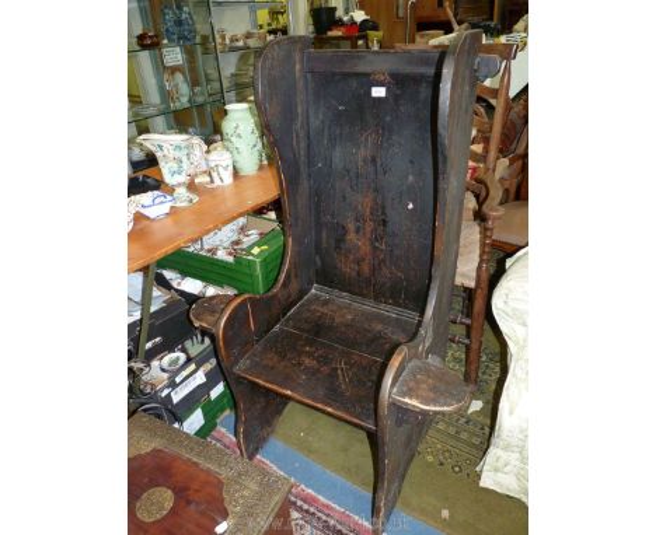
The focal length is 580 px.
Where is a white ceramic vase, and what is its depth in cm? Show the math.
Location: (241, 139)
Opposite edges: (234, 104), (250, 174)
Span in the image = √((250 - 234)² + (174 - 104)²) = 72 px
Real span ≈ 23.2 cm
Depth = focal length · real span / span in the image = 580 · 23.2 / 72 = 186.9 cm
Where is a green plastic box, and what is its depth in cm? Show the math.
Location: (241, 266)
Opposite edges: (157, 266), (282, 255)
Span in the image = √((282 - 157)² + (266 - 255)²) = 125 px
Real span ≈ 41.6 cm
Depth = focal length · real span / span in the image = 580 · 41.6 / 125 = 193.0 cm
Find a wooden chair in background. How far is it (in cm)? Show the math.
Location: (480, 203)
Opposite edges: (471, 383), (491, 44)
Span in the image = √((491 - 471)² + (383 - 44)²) = 340 px
Real span ≈ 109.5 cm
Depth = focal length · real span / span in the image = 580 · 109.5 / 340 = 186.8 cm
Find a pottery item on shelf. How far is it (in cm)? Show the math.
Location: (177, 161)
Opposite edges: (166, 135), (194, 202)
Span in the image = √((194 - 166)² + (202 - 135)²) = 73 px
Real span ≈ 22.8 cm
Depth = focal length · real span / span in the image = 580 · 22.8 / 73 = 181.2 cm
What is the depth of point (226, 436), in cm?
193.8
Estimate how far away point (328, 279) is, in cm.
181.8
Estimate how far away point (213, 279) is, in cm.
198.8
